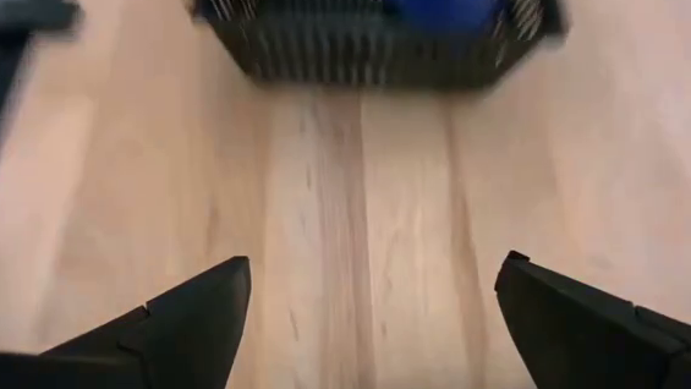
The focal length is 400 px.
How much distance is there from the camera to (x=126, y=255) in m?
0.164

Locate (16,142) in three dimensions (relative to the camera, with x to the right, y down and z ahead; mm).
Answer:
(-159, -25, 185)

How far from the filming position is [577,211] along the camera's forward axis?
0.182 metres

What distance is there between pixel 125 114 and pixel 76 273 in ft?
0.264

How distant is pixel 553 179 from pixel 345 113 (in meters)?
0.104

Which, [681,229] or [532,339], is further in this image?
[681,229]

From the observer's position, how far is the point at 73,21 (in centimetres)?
21.8

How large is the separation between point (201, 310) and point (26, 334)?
0.128m

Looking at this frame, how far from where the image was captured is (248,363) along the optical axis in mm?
149

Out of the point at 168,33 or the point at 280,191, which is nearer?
the point at 280,191

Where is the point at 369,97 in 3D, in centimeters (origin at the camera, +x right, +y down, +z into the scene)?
(1.2, -4.9, 20.3)

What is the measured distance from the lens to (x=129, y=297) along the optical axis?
0.157 metres

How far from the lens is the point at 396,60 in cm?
18.1

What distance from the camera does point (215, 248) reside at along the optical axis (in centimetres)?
16.7

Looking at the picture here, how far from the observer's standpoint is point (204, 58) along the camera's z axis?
0.210 m

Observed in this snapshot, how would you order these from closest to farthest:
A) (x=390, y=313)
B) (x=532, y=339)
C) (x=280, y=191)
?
1. (x=532, y=339)
2. (x=390, y=313)
3. (x=280, y=191)

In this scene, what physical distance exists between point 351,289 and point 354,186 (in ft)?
0.154

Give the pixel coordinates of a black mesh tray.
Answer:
(374,37)
